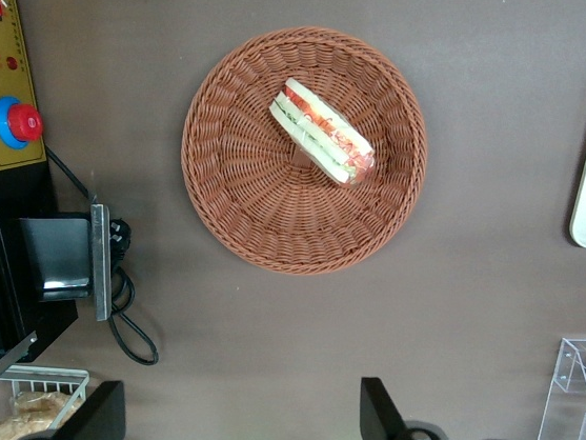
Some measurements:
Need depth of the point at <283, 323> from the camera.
~60.7 centimeters.
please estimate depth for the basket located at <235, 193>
~54.2 centimeters.
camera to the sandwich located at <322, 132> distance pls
~44.2 centimeters.
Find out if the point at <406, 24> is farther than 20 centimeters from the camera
Yep.
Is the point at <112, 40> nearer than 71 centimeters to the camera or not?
Yep.
